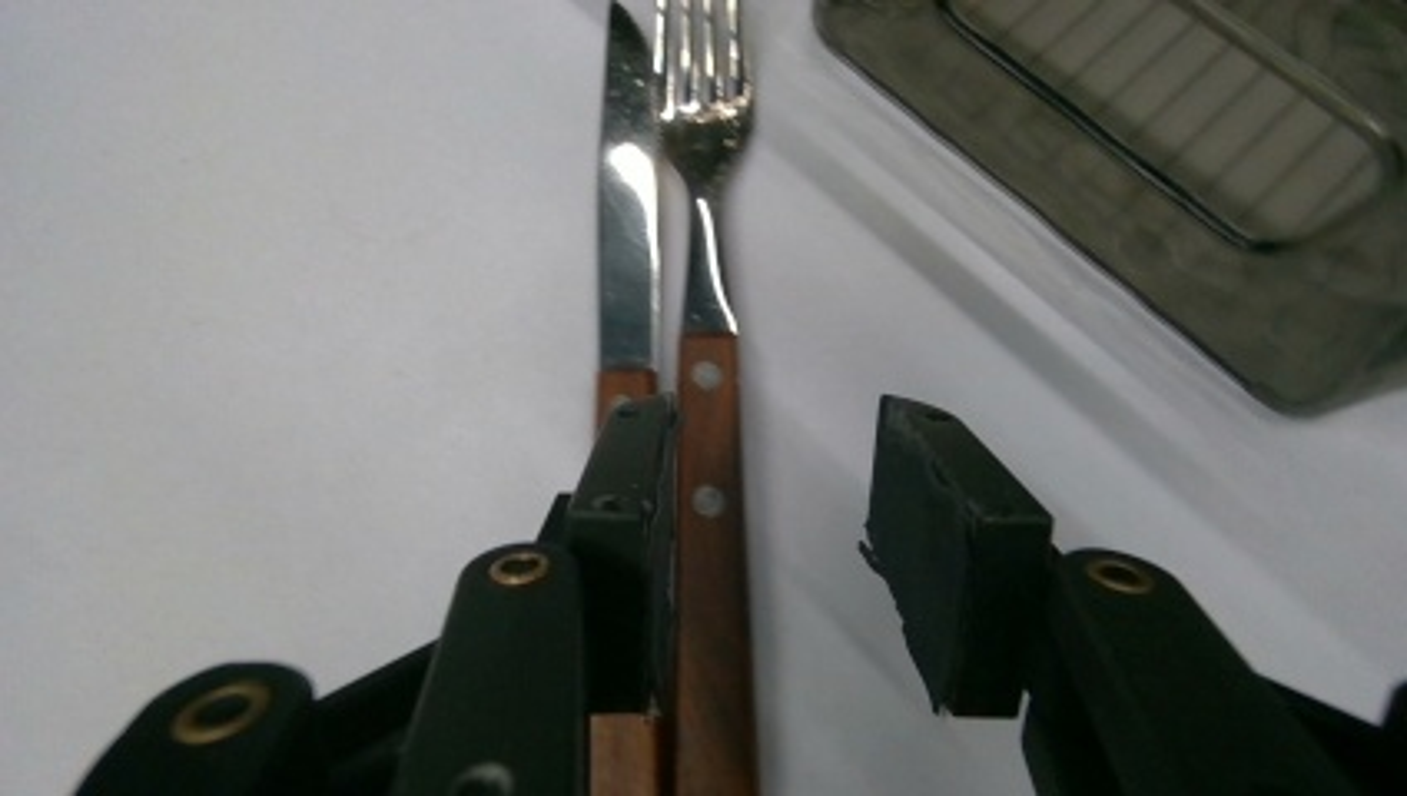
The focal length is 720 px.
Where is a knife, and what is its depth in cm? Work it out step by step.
Location: (628, 190)
Edge pixels: (598, 215), (655, 215)
Size in pixels = 655 − 598 = 57 px
Physical size ≈ 1.4 cm
Distance = focal length × physical size ÷ size in pixels = 720 × 1.4 ÷ 57 = 17.7 cm
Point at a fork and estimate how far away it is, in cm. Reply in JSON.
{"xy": [701, 67], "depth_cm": 18.5}
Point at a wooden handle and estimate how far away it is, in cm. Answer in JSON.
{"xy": [715, 734], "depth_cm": 12.6}
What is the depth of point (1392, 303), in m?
0.118
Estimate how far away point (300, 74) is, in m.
0.192
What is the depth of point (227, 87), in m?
0.193
